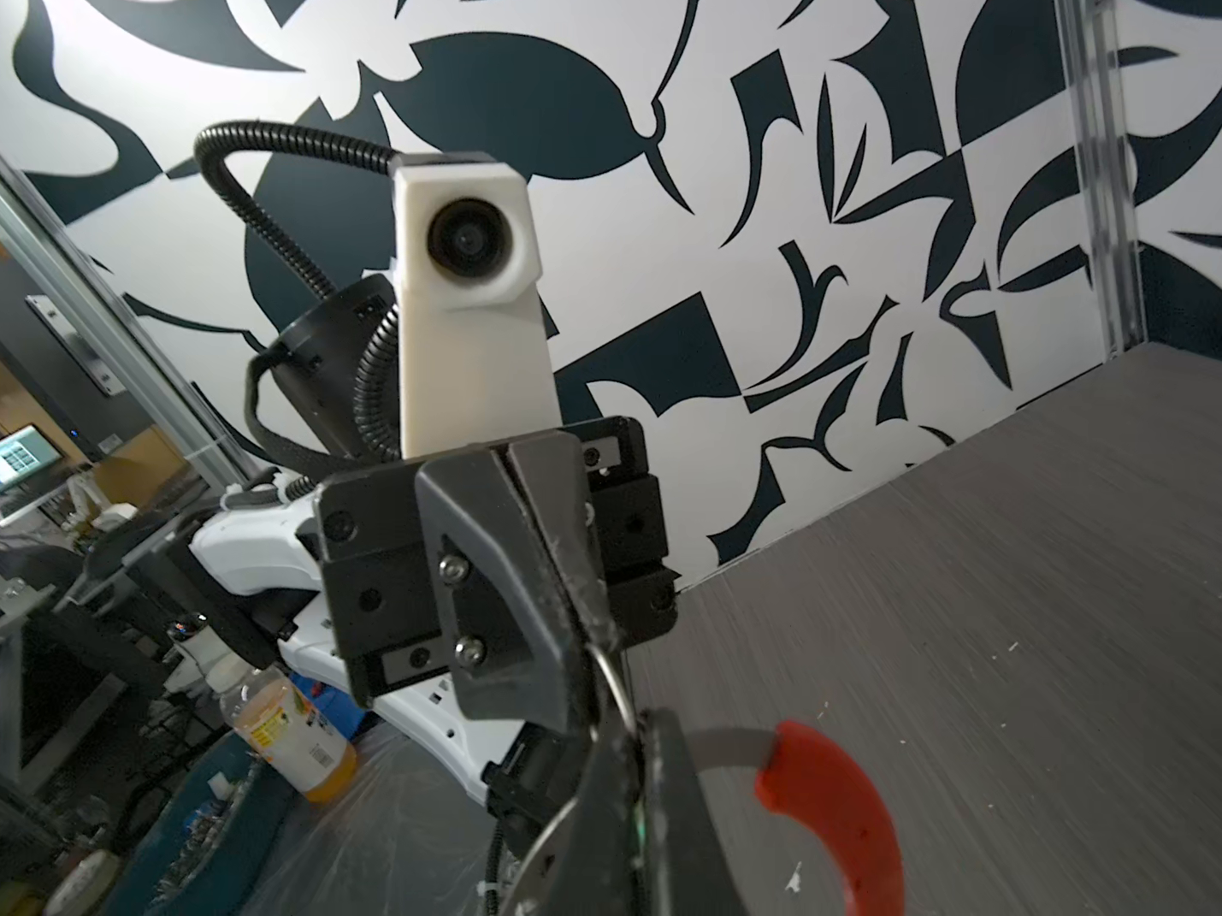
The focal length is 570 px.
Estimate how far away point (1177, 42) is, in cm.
55.0
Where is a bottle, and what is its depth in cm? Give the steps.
Position in the image: (270, 714)
Opposite edges: (218, 661), (345, 789)
Size in the image = √((345 − 218)² + (789 − 661)²) = 180 px
Physical size ≈ 20.7 cm
Distance = focal length × physical size ÷ size in the image = 570 × 20.7 ÷ 180 = 65.5 cm
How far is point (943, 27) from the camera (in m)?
0.60
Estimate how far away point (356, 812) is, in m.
0.65
